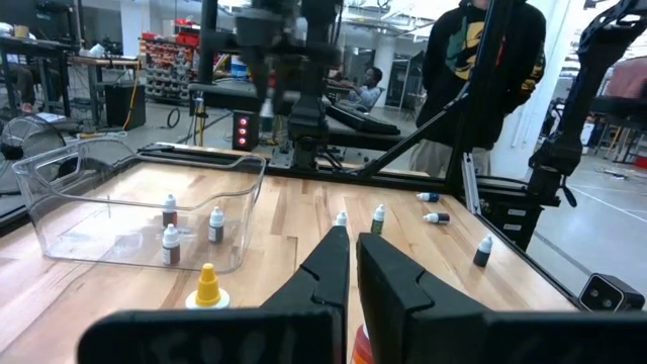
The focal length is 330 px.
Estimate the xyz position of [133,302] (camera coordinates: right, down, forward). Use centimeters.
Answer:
(-17.5, 10.7, 29.5)

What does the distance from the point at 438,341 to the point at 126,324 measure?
0.041 m

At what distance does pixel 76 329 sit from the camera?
26.4 centimetres

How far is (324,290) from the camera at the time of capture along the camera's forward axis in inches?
2.51

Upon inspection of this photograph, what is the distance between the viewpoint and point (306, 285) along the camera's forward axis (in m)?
0.066

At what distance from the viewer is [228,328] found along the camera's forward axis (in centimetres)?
3.5

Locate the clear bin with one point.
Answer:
(170, 210)

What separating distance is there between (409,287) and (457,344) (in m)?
0.024

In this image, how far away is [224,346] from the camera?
3.5 cm

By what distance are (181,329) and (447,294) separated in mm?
49

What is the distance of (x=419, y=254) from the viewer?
1.455ft

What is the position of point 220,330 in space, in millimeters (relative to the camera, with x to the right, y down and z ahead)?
(-11, 15, 35)

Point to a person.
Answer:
(443, 76)

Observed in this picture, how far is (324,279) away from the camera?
0.069 metres

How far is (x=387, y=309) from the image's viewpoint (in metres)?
0.070
